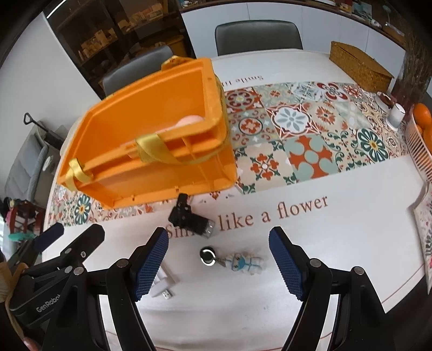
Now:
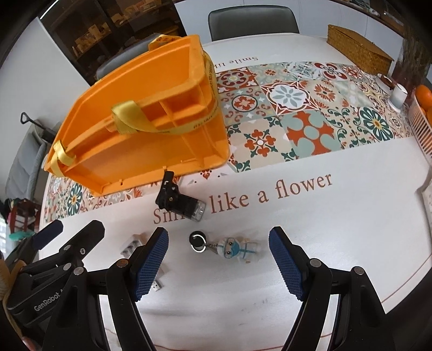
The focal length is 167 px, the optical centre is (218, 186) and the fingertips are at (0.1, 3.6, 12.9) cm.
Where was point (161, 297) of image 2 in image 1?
[171, 305]
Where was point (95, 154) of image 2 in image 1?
[113, 174]
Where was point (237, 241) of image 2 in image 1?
[243, 255]
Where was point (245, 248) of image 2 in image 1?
[250, 262]
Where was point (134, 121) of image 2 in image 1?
[157, 153]
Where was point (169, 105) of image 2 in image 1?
[189, 139]
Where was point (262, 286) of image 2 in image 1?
[265, 295]
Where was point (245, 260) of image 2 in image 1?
[250, 272]
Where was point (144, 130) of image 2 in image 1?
[166, 162]
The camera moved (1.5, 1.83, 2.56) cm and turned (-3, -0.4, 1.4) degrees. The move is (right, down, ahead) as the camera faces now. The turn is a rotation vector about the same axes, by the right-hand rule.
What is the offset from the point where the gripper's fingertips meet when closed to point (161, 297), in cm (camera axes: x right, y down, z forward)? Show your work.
In image 1: (171, 305)
Lens distortion: too large to triangulate
Depth: about 19.3 cm
Right of the camera: about -8.4 cm
Down from the camera: about 16.3 cm
From the fingertips = (right, down, depth) - fingertips = (-8.4, 16.3, 19.3) - (0.1, 3.6, 12.9) = (-8.5, 12.7, 6.4) cm
Would closing now pinch that exact spot? no
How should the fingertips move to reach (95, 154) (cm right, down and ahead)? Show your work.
In image 1: (113, 174)
Lens distortion: too large to triangulate
Depth: about 16.3 cm
Right of the camera: about -15.3 cm
Down from the camera: about -4.0 cm
From the fingertips = (right, down, depth) - fingertips = (-15.3, -4.0, 16.3) - (0.1, 3.6, 12.9) = (-15.4, -7.6, 3.4) cm
Would closing now pinch that exact spot? no
